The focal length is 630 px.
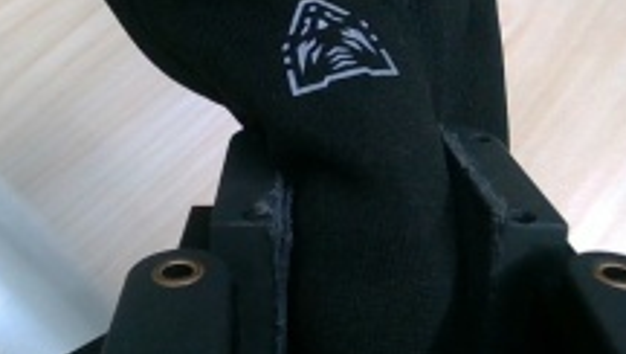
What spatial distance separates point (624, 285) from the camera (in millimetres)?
72

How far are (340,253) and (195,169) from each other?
0.184 m

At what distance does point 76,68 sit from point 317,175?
8.41 inches

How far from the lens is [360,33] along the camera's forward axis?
86 mm

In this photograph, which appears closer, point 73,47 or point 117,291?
point 117,291

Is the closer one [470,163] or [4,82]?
[470,163]

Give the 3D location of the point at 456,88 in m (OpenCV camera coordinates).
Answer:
(0.026, -0.016, 0.112)

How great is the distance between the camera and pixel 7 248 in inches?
9.33

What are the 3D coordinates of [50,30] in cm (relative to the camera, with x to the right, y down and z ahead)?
(-11.6, -6.5, 27.2)

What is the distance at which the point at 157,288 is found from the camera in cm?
6.9

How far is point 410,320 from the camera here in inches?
3.25

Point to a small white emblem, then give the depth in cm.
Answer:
[337, 47], 8.5 cm

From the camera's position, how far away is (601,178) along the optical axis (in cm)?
29.0

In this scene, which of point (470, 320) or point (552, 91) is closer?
point (470, 320)

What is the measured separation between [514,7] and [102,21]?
0.202 metres

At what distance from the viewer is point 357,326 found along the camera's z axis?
83mm

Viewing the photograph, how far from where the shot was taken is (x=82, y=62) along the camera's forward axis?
26.9cm

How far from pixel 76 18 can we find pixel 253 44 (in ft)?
0.713
